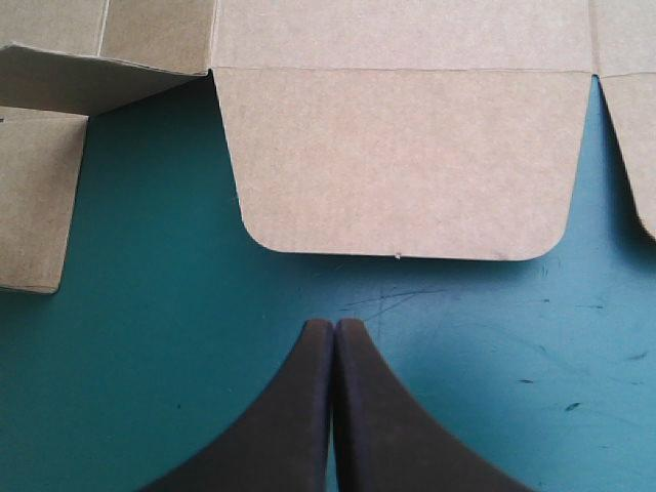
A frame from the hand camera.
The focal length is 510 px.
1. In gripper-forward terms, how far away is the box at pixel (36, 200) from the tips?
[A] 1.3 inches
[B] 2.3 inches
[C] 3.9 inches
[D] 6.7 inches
D
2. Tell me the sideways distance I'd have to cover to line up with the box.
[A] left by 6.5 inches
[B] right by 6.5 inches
A
